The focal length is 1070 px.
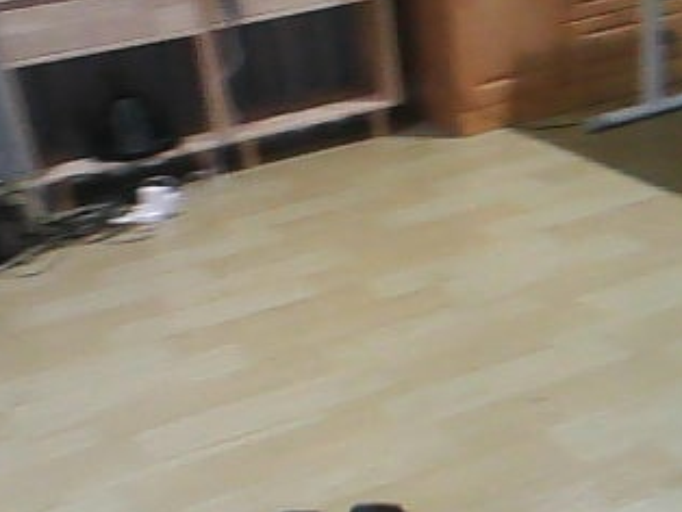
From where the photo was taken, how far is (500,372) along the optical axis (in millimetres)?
2035

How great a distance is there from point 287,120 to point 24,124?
0.80 meters

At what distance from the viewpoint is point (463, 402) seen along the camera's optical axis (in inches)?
77.04

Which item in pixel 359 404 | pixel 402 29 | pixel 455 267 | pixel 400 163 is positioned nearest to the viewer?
pixel 359 404

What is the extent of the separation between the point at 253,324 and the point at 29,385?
1.606ft

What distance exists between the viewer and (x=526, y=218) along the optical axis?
2.75 m

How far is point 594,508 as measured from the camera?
5.311 ft

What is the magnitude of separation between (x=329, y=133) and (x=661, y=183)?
3.976ft

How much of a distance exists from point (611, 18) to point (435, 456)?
2.19 meters

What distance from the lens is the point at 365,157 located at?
133.42 inches

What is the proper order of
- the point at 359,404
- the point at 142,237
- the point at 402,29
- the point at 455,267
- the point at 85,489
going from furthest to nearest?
1. the point at 402,29
2. the point at 142,237
3. the point at 455,267
4. the point at 359,404
5. the point at 85,489

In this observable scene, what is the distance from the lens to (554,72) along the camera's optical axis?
3.52 m

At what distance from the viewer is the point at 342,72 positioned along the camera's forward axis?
3.82m

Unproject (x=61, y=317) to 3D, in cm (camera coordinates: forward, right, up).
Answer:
(253.5, -66.0, -14.8)

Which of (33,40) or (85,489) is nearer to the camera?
(85,489)

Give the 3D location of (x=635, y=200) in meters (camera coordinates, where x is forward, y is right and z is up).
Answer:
(2.777, 0.755, 0.140)

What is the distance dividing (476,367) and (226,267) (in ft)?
2.79

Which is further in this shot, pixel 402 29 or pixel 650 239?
pixel 402 29

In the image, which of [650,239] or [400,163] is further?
[400,163]

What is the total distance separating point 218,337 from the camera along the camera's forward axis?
2330mm

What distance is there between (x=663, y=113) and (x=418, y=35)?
817 millimetres

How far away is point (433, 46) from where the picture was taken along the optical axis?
346.1cm

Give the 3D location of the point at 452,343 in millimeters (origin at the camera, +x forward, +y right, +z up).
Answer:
(2174, 227, -180)
